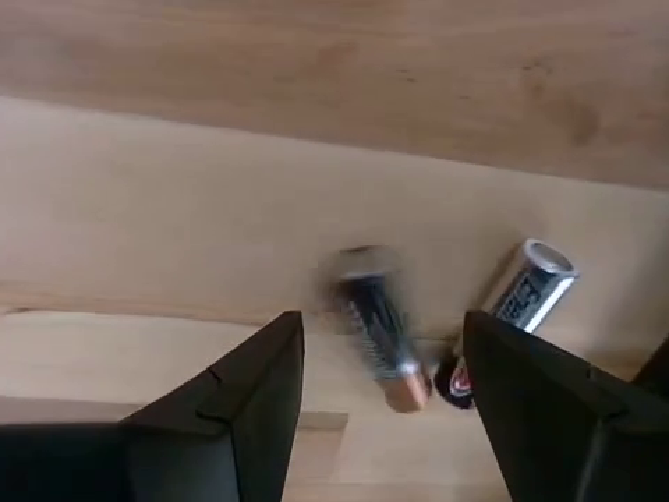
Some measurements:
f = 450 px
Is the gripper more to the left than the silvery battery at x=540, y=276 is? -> Yes
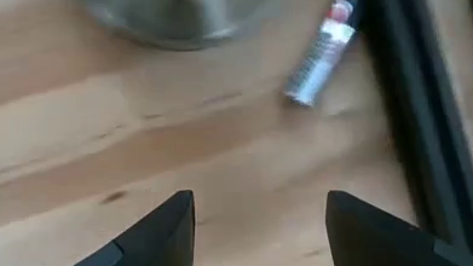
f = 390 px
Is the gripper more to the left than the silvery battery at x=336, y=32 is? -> Yes
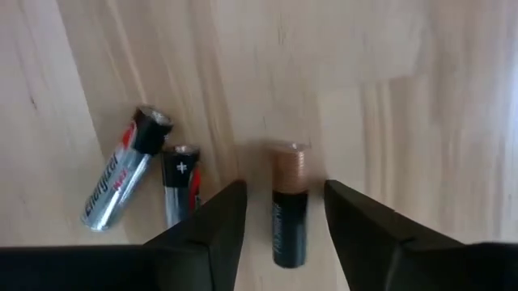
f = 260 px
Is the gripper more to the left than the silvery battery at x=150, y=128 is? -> No
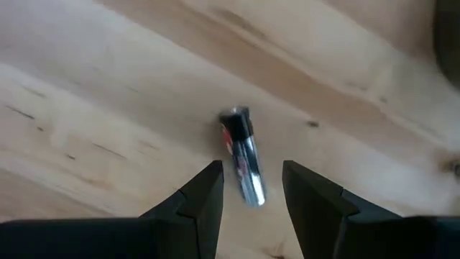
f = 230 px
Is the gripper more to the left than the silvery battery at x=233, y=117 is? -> No
